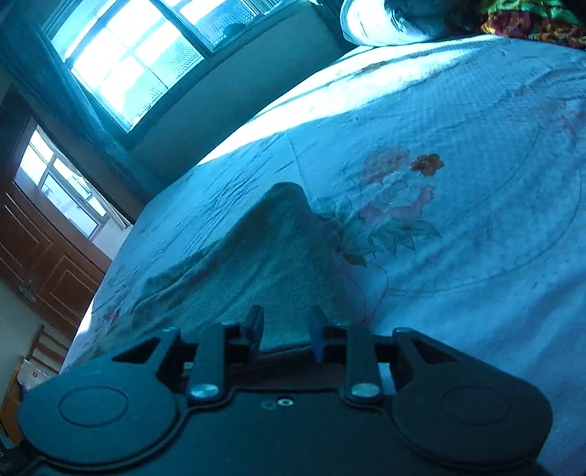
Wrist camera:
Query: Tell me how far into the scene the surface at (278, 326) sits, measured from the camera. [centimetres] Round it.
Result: I'd say 16 centimetres.
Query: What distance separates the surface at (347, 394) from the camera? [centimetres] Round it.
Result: About 6 centimetres.
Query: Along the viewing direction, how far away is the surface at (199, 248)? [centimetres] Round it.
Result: 41 centimetres, roughly.
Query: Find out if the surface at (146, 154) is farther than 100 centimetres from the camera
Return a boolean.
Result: True
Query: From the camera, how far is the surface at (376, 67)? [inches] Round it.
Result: 21 inches, roughly.
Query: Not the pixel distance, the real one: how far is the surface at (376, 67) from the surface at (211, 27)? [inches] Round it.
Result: Somewhere around 71 inches.
